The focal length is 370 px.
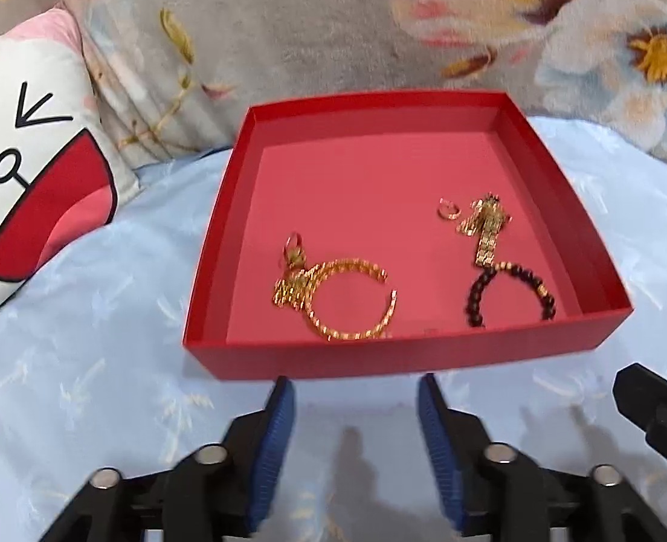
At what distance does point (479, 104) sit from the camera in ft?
1.013

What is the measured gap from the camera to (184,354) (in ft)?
0.734

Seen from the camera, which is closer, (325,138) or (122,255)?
(122,255)

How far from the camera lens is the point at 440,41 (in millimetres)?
283

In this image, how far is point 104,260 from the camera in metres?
0.292

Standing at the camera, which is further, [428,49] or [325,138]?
[325,138]

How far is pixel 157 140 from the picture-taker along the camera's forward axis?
0.428 meters

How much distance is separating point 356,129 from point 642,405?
0.322m

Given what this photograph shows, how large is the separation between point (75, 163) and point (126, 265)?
0.150 meters

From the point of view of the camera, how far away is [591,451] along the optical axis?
0.144m

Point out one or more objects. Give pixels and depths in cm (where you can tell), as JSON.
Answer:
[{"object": "small gold ring", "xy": [445, 209]}, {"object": "gold link chain", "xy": [486, 230]}, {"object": "pale blue patterned bedsheet", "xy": [51, 377], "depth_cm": 21.2}]

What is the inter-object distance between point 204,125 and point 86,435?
34.8 cm

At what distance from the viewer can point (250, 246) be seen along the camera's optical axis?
10.74 inches

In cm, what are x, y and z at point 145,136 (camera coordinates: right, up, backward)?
(-25.1, 17.9, -42.8)

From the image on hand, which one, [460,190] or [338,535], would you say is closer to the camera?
[338,535]

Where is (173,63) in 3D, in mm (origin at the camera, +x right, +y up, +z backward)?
(-179, 228, -336)

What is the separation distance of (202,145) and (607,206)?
43.7 cm

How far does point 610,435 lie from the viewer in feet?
0.483
